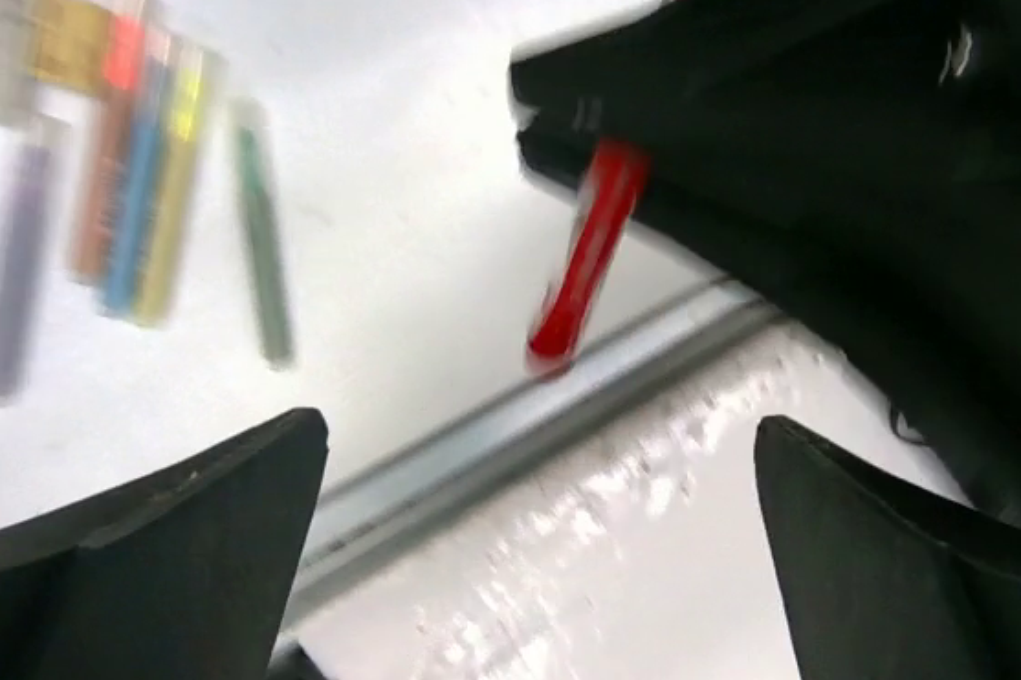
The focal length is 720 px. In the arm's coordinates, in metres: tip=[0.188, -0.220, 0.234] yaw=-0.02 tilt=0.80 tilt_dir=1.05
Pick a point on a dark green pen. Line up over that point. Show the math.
Dark green pen: pixel (263, 259)
Where the gripper would land: (351, 295)
Offset right in the picture ≈ -0.037 m
Offset up in the picture ≈ 0.018 m
Picture right, in the arm's axes = (cos(yaw), sin(yaw)) = (cos(-0.02), sin(-0.02)) = (1.000, -0.020)
Picture up, in the arm's axes = (-sin(yaw), cos(yaw)) = (0.020, 1.000)
Move = offset right · picture right + offset up · picture up = -0.037 · (1.000, -0.020) + 0.018 · (0.020, 1.000) = (-0.037, 0.019) m
Goal = tip + move = (0.188, -0.220) + (-0.037, 0.019) = (0.151, -0.201) m
Length of the move = √((-0.037)² + 0.019²) = 0.042 m
Lined up before the move (within 0.02 m)? 0.042 ≥ 0.02, so no
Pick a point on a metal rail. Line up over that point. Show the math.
Metal rail: pixel (534, 426)
Where the gripper would land: (351, 295)
Offset right in the picture ≈ 0.095 m
Offset up in the picture ≈ -0.079 m
Picture right, in the arm's axes = (cos(yaw), sin(yaw)) = (cos(-0.02), sin(-0.02)) = (1.000, -0.020)
Picture up, in the arm's axes = (-sin(yaw), cos(yaw)) = (0.020, 1.000)
Move = offset right · picture right + offset up · picture up = 0.095 · (1.000, -0.020) + (-0.079) · (0.020, 1.000) = (0.093, -0.081) m
Goal = tip + move = (0.188, -0.220) + (0.093, -0.081) = (0.281, -0.301) m
Length of the move = √(0.093² + (-0.081)²) = 0.123 m
Lined up before the move (within 0.02 m)? 0.123 ≥ 0.02, so no
